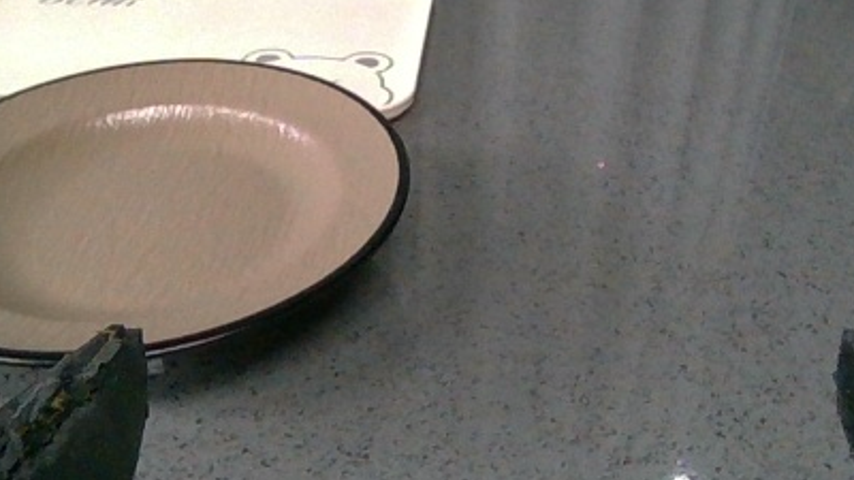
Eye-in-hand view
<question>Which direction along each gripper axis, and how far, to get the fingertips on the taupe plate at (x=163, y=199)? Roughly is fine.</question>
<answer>Left 120 millimetres, down 141 millimetres and forward 254 millimetres.</answer>
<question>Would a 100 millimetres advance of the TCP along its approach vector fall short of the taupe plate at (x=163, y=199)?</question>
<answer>Yes.</answer>
